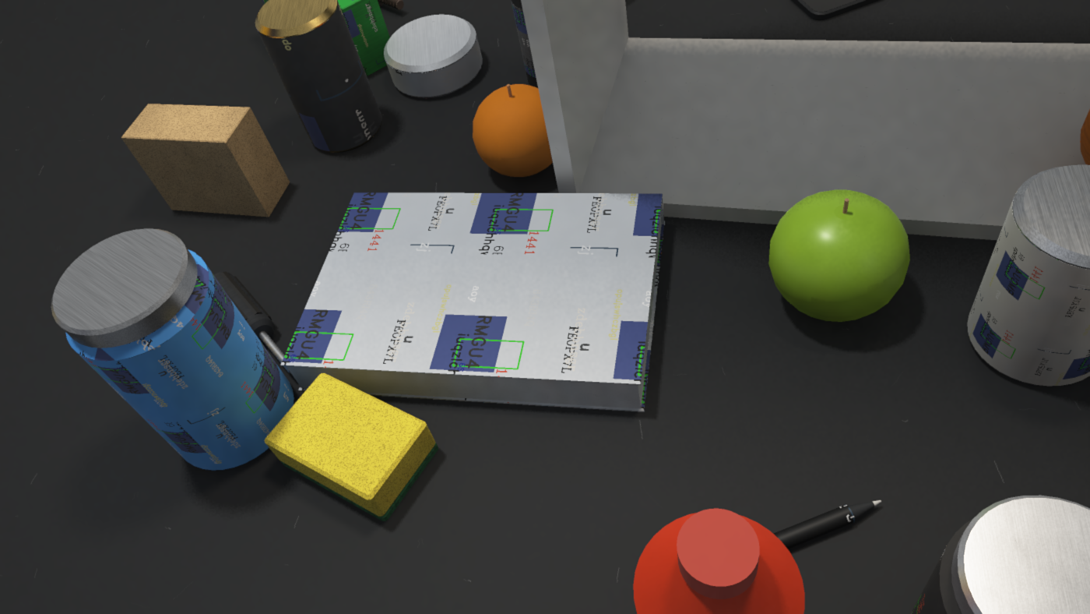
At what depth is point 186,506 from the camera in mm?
526

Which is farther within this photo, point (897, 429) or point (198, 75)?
point (198, 75)

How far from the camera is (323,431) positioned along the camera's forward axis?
506 mm

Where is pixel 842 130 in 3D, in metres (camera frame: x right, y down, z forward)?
(0.222, -0.131, 0.624)

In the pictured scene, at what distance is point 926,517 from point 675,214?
0.267m

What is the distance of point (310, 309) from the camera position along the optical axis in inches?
22.49

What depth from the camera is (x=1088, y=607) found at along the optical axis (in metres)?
0.311

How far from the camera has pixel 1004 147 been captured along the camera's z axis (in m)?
0.588

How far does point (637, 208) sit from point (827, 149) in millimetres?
153

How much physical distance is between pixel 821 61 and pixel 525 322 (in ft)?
1.137

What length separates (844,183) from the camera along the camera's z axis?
59.1 cm

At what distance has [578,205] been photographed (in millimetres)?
594

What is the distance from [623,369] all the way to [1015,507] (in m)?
0.221

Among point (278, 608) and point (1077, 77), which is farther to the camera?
point (1077, 77)

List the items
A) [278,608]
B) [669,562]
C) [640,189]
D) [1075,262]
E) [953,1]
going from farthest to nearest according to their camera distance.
[953,1] > [640,189] > [278,608] > [1075,262] > [669,562]

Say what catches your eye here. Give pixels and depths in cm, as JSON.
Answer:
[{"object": "jar", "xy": [173, 346], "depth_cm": 44.6}, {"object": "box", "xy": [208, 158], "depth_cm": 64.4}]

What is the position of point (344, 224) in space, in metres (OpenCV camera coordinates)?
(-0.148, -0.061, 0.619)

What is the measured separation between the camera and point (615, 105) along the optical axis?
684 mm
